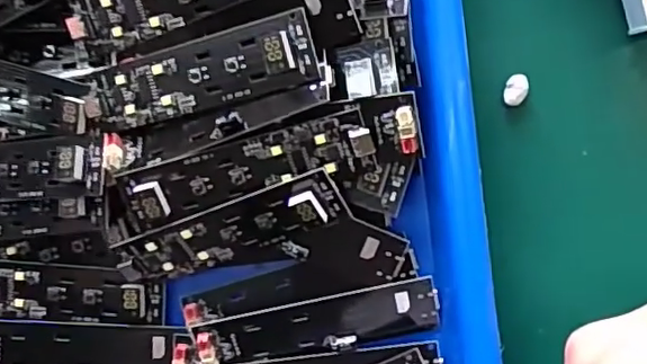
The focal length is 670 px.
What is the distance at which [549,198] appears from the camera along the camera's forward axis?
255 millimetres

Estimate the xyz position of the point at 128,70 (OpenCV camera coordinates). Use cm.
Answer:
(-7.1, -4.0, 25.0)

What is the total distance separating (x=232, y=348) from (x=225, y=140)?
81mm

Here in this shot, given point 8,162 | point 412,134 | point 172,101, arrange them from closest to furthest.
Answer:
1. point 412,134
2. point 172,101
3. point 8,162

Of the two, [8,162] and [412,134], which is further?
[8,162]

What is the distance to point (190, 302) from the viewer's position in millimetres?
266

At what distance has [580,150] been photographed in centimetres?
25.2

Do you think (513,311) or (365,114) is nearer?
(365,114)

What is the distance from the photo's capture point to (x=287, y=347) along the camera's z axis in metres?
0.258

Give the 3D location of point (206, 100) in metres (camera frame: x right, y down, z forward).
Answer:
(-0.042, -0.029, 0.244)

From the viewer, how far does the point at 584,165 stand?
252 mm

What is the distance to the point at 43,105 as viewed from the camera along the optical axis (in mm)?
267

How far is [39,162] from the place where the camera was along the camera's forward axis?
10.58 inches

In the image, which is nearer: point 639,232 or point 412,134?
point 412,134

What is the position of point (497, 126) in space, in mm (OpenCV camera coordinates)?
(67, -21, 256)

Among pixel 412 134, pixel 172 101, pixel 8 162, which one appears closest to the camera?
pixel 412 134

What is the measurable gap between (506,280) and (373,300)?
0.053m

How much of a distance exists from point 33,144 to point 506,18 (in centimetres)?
19.1

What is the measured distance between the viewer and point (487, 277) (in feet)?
0.762

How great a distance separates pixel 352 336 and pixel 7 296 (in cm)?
14.4

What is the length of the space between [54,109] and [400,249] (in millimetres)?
142

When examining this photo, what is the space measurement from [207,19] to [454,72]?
9.0cm

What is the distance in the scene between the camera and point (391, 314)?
25.3 cm
